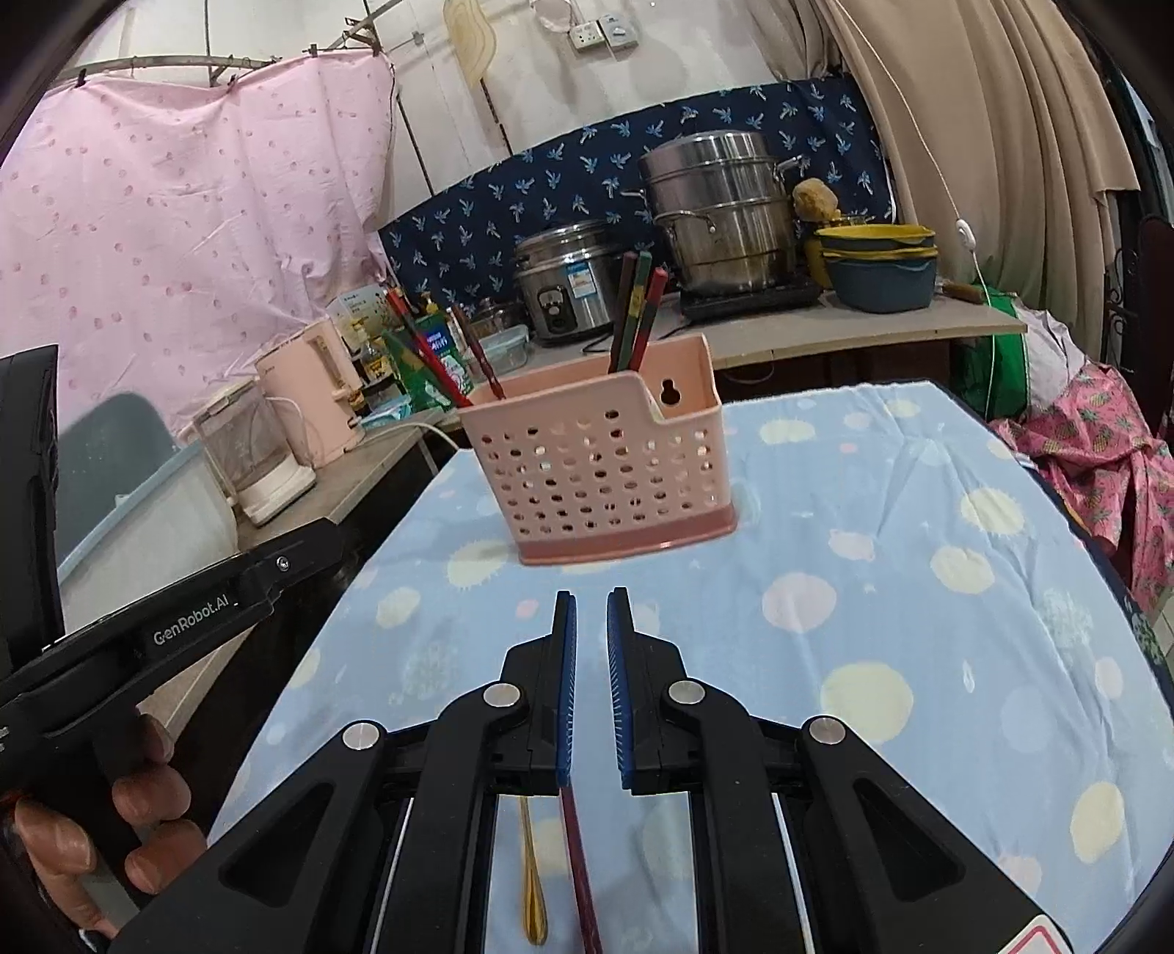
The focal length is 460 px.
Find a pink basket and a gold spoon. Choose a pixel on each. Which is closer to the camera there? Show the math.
Pink basket: at (601, 465), depth: about 32.1 cm
Gold spoon: at (532, 882), depth: about 16.2 cm
Comparison: 16.2 < 32.1
Closer to the camera: gold spoon
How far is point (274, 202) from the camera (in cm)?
76.7
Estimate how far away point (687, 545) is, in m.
0.345
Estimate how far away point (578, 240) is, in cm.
86.1
